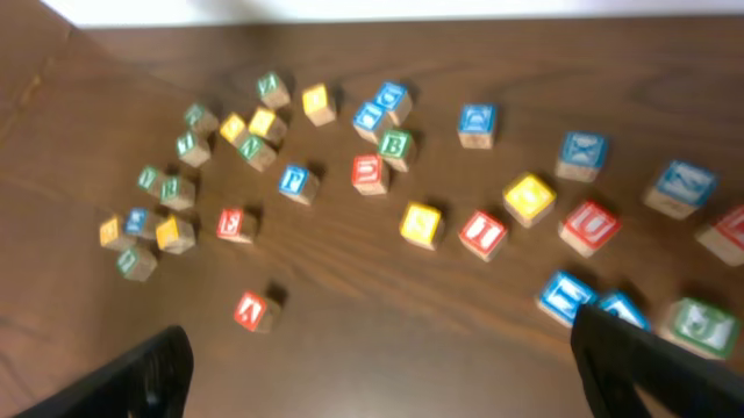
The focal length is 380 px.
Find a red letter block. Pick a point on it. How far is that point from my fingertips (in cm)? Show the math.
Where the fingertips would meet: at (367, 345), depth ≈ 9.5 cm
Red letter block: at (483, 233), depth ≈ 33.0 cm
Ahead = object depth − fingertip depth = 33.0 − 9.5 = 23.5 cm
Right of the fingertips ≈ 10.0 cm
Down from the fingertips ≈ -1.2 cm
Straight-line distance = √(ahead² + right² + down²) = √(23.5² + 10.0² + (-1.2)²) = 25.6 cm
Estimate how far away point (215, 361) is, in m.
0.413
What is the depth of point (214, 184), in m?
0.504
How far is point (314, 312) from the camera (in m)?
0.393
